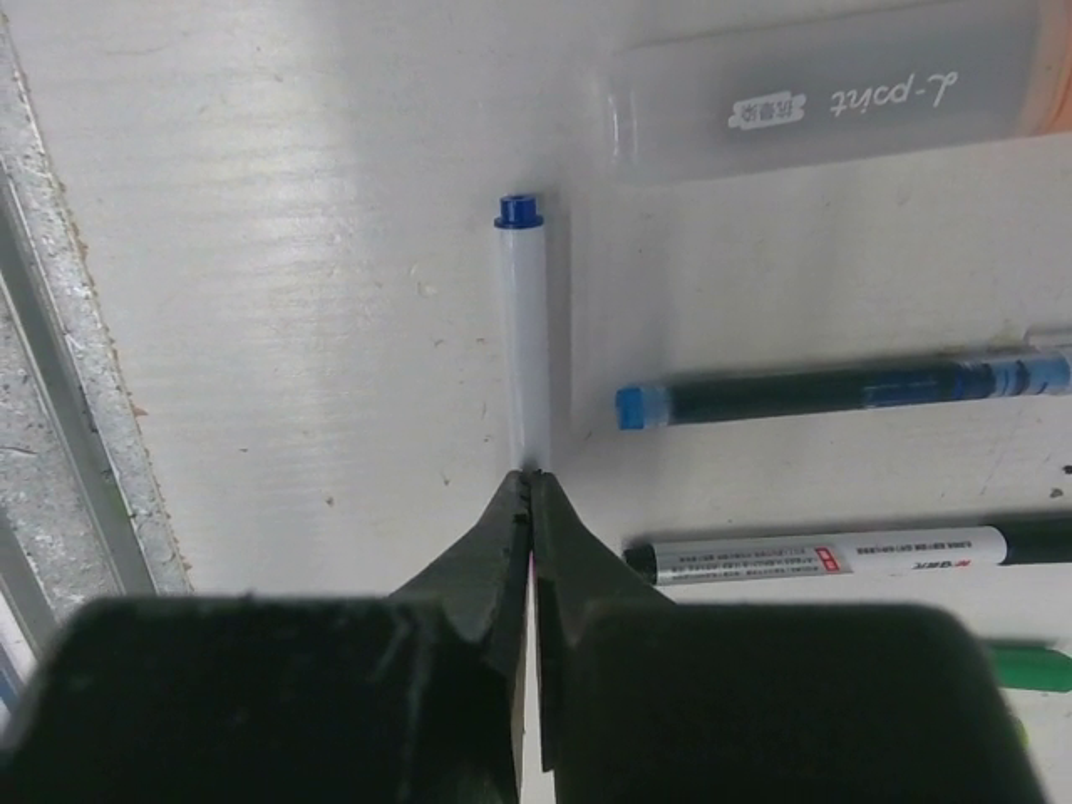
**Guess how far the blue pen cap at <642, 406> is from the lens. Measure in cm. Use a full sentence.**
Seen from the camera, the blue pen cap at <642, 406> lies at a depth of 14.5 cm.

**Distance from the dark blue pen at <901, 384> to the blue pen cap at <642, 406>, in cm? Use a full sentence.**
The Euclidean distance from the blue pen cap at <642, 406> to the dark blue pen at <901, 384> measures 5.9 cm.

**Looking at the blue pen cap at <642, 406>, how wide is it, in cm? Use a full sentence.**
The blue pen cap at <642, 406> is roughly 1.2 cm across.

**Could you estimate how far the dark blue pen is from the camera, in cm? Use a full sentence.**
The range from the camera to the dark blue pen is 14.5 cm.

